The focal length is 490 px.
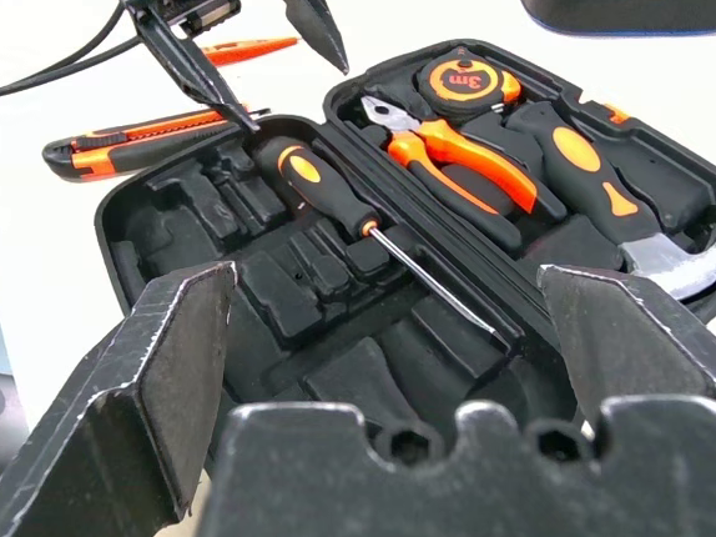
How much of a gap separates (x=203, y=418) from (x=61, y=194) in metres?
0.306

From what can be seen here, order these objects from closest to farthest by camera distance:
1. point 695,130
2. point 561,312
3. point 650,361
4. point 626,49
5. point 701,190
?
point 650,361 < point 561,312 < point 701,190 < point 695,130 < point 626,49

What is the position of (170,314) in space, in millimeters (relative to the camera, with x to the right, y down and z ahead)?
(-26, 6, 67)

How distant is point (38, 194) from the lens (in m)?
0.322

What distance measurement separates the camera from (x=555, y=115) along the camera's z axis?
0.296 meters

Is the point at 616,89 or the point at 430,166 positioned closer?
the point at 430,166

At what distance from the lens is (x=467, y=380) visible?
211mm

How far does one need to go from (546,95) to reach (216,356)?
29.2 centimetres

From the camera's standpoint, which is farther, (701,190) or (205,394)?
(701,190)

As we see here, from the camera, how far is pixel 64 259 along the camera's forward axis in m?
0.285

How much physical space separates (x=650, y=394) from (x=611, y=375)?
11mm

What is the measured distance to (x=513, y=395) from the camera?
20.6cm

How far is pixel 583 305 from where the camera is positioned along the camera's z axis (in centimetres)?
8.4

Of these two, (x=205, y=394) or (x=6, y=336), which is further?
(x=6, y=336)

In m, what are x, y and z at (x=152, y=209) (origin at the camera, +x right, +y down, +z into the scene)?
(-0.120, -0.035, 0.287)

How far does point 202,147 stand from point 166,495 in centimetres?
26.0

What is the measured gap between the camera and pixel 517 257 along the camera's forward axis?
0.240 metres

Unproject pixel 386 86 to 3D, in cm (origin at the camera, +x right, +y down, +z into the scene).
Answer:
(1.9, -12.2, 33.0)

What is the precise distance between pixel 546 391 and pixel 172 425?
0.173 meters

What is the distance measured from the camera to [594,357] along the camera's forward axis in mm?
81

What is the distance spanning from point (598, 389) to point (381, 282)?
163mm

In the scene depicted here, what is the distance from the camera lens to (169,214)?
11.28 inches

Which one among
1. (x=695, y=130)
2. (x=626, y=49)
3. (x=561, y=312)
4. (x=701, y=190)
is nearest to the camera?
(x=561, y=312)
